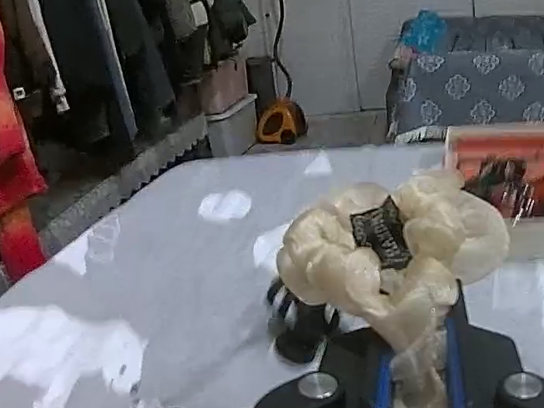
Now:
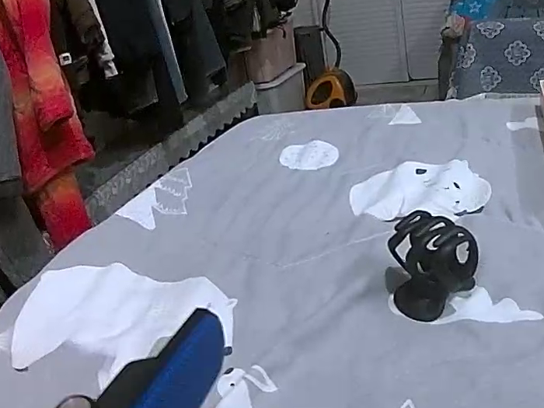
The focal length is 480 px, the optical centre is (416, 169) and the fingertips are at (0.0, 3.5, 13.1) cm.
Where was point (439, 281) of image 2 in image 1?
[314, 330]
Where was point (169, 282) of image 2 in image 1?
[95, 323]
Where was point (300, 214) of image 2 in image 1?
[212, 262]
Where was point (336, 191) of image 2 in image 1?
[245, 241]
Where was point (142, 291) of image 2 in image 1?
[72, 331]
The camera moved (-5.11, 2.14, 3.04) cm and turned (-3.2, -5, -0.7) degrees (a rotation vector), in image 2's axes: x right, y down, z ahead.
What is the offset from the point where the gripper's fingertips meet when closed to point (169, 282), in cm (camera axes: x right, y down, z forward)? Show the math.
Same point in image 1: (95, 323)
Lens distortion: too large to triangulate
Depth by eye ≈ 28.2 cm
Right of the camera ≈ -16.3 cm
Down from the camera ≈ 7.5 cm
From the fingertips = (right, down, depth) - fingertips = (-16.3, 7.5, 28.2) - (0.0, 3.5, 13.1) = (-16.3, 4.0, 15.1) cm
If I closed now, would that point be between the fingertips? no
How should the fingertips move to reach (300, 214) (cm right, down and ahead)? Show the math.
Same point in image 1: (212, 262)
Lens distortion: too large to triangulate
Depth by eye ≈ 35.4 cm
Right of the camera ≈ -8.7 cm
Down from the camera ≈ 3.5 cm
From the fingertips = (right, down, depth) - fingertips = (-8.7, 3.5, 35.4) - (0.0, 3.5, 13.1) = (-8.7, 0.0, 22.3) cm
If I closed now, would that point be between the fingertips? no
